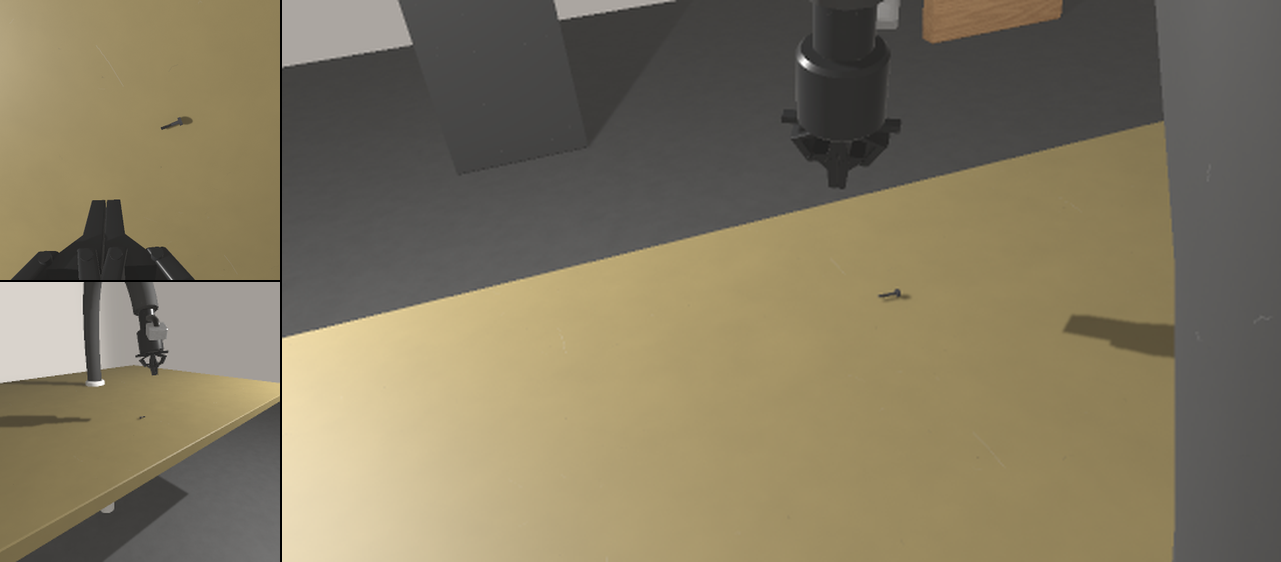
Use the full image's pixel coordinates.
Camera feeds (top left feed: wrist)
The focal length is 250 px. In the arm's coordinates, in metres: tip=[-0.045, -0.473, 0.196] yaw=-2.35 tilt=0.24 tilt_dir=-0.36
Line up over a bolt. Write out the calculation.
Bolt: pixel (173, 124)
Going straight down, the gripper lands at: (128, 131)
Offset right in the image ~ 0.040 m
Offset up in the image ~ 0.010 m
Image right, in the arm's axes = (cos(yaw), sin(yaw)) = (cos(-2.35), sin(-2.35)) = (-0.703, -0.711)
Image up, in the arm's axes = (-sin(yaw), cos(yaw)) = (0.711, -0.703)
Move = offset right * image right + offset up * image up = 0.040 * (-0.703, -0.711) + 0.010 * (0.711, -0.703) = (-0.021, -0.035) m
New position = tip + move = (-0.045, -0.473) + (-0.021, -0.035) = (-0.066, -0.508) m
Length of the move = sqrt((-0.021)**2 + (-0.035)**2) = 0.041 m
Lined up before moving (within 0.02 m)? 0.041 >= 0.02, so no
